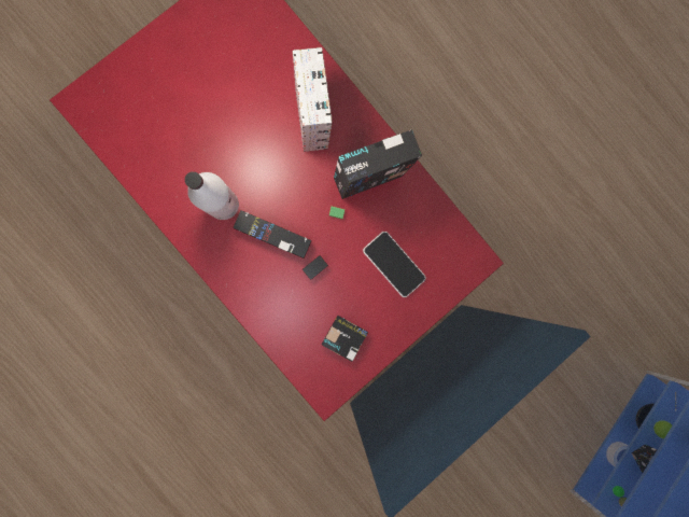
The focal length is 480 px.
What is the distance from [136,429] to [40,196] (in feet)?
3.264

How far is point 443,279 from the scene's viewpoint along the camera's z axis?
1190 mm

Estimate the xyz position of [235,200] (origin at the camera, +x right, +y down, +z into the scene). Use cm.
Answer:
(-25.2, -13.3, 110.0)

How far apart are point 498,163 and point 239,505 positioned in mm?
1766

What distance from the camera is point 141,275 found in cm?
190.8

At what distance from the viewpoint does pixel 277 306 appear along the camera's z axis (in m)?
1.158

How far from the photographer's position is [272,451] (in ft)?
6.314

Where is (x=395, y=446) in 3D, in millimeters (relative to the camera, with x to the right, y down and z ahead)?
(139, 512, 1301)

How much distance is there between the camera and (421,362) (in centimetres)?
174.0

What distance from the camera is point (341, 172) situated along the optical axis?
1.011 meters

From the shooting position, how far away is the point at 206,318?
1.921m

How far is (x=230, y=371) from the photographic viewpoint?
192.2cm

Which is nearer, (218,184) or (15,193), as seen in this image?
(218,184)

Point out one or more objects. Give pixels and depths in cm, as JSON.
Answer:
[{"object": "block", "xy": [314, 267], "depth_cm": 114.7}, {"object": "bottle", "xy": [211, 195], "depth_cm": 93.5}, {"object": "box", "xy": [312, 98], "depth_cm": 96.9}]

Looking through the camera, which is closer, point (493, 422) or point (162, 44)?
point (493, 422)

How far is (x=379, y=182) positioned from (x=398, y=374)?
0.926 metres

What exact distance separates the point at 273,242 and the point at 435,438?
0.622 meters

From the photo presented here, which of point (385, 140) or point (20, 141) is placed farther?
point (20, 141)
